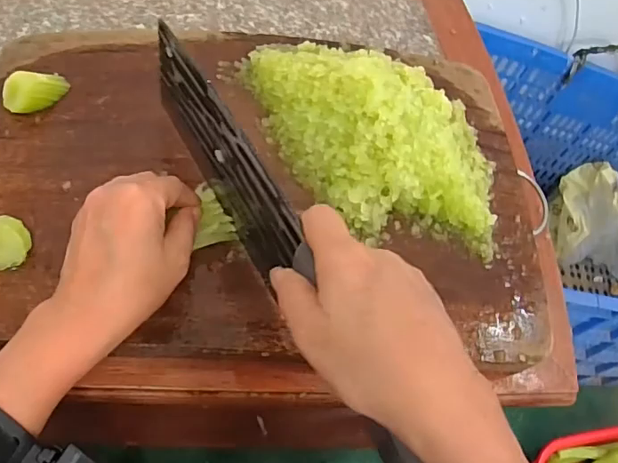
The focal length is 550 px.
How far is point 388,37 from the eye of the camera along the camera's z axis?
0.546 meters

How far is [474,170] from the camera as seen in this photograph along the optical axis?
16.90 inches

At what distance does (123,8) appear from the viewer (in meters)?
0.500

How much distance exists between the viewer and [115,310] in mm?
257

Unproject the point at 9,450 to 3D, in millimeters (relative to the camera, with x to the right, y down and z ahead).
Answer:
(-138, 100, 212)

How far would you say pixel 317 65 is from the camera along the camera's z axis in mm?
410

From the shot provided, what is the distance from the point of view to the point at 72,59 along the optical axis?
0.416 metres

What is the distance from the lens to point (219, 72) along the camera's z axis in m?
0.427

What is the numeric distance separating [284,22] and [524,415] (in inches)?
27.79

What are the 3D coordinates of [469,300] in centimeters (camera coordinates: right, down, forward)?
(11.7, 4.4, 38.3)

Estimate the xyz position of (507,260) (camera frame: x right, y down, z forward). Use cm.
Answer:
(15.7, 1.6, 41.1)

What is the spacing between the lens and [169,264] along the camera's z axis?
11.31 inches

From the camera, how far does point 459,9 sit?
605mm
